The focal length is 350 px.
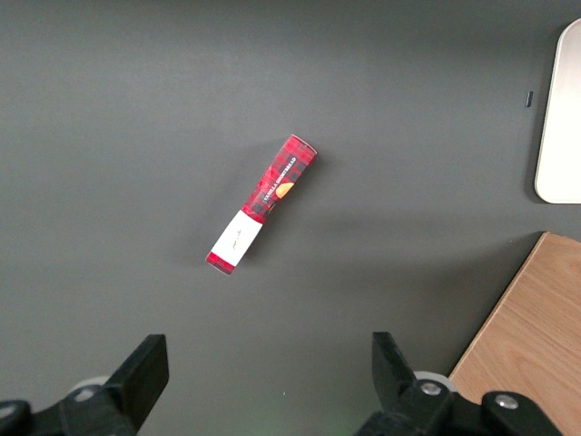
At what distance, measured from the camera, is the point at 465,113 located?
0.523 meters

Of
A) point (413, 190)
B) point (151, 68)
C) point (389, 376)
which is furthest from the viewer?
point (413, 190)

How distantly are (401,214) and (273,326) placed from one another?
0.936 ft

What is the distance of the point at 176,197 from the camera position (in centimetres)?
54.8

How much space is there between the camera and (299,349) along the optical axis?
62.1cm

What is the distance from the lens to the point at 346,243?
0.572 metres

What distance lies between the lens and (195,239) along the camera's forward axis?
22.27 inches

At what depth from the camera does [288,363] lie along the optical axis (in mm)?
628

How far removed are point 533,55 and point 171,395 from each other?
824 mm

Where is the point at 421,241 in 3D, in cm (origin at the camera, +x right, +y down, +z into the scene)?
(21.0, 3.0, 57.3)

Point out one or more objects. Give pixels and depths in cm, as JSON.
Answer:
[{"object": "snack box", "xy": [260, 203], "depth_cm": 47.4}]

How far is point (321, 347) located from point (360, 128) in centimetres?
37.7

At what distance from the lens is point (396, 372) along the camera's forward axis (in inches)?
4.35

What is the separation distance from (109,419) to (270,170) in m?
0.420

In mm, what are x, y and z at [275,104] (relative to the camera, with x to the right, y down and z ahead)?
(-26, -173, 515)

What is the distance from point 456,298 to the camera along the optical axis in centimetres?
60.3

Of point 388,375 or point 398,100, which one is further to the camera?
point 398,100

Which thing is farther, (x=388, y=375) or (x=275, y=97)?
(x=275, y=97)
